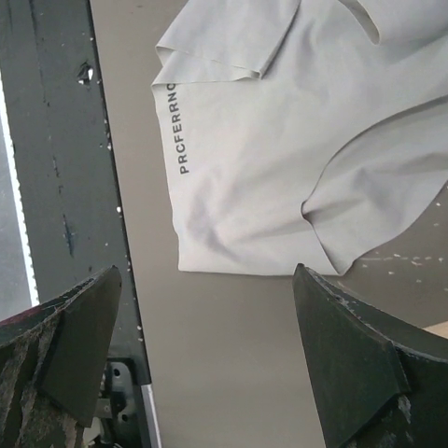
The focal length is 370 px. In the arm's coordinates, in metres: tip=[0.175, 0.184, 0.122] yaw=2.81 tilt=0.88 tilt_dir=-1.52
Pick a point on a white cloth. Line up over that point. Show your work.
White cloth: at (318, 119)
Going straight down, the gripper lands at: (276, 245)
Error right in the image ≈ 0.027 m
Error up in the image ≈ 0.084 m
Image right, in the arm's axes = (cos(yaw), sin(yaw)) = (cos(2.81), sin(2.81)) = (-0.946, 0.326)
Image up, in the arm's axes = (-sin(yaw), cos(yaw)) = (-0.326, -0.946)
Move = error right · image right + error up · image up = 0.027 · (-0.946, 0.326) + 0.084 · (-0.326, -0.946) = (-0.053, -0.071) m
Target = tip + move = (0.175, 0.184) + (-0.053, -0.071) = (0.122, 0.113) m
Distance to move = √((-0.053)² + (-0.071)²) = 0.089 m
Lined up to begin with (within 0.02 m)? 0.089 ≥ 0.02, so no
